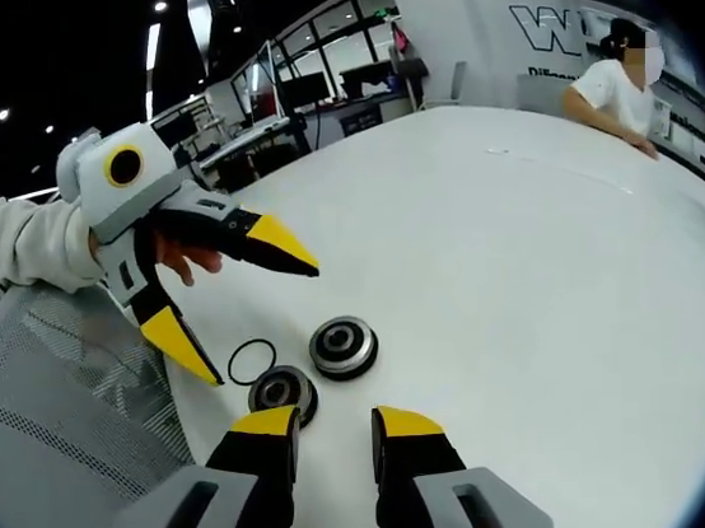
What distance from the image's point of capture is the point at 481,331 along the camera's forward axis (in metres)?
0.162

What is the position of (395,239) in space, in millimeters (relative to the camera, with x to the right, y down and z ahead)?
(42, -24, 262)

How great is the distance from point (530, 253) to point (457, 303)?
3.62 inches

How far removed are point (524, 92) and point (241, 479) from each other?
2.109 m

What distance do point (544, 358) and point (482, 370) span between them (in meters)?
0.044

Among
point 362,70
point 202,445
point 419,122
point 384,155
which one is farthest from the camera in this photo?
point 362,70

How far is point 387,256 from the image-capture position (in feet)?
0.803

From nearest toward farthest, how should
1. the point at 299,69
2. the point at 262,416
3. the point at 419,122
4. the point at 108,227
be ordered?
the point at 262,416, the point at 108,227, the point at 419,122, the point at 299,69

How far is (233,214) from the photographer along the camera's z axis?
151 millimetres

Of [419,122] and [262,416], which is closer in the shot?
[262,416]

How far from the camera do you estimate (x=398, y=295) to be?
206 mm

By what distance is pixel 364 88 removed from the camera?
1.962 m

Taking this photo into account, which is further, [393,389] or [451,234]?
[451,234]

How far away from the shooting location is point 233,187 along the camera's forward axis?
2289 mm

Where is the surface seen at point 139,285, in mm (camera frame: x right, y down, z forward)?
(-117, 11, 115)

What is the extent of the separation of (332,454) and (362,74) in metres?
2.610

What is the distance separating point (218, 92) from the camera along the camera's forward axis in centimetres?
295.6

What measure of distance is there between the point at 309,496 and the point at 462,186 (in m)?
0.353

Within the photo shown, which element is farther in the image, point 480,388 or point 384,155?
point 384,155

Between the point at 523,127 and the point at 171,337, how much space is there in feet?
2.489

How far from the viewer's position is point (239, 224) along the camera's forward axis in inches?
5.75

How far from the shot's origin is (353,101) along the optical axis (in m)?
1.726

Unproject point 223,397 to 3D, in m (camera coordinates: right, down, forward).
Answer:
(-0.094, 0.098, 0.164)
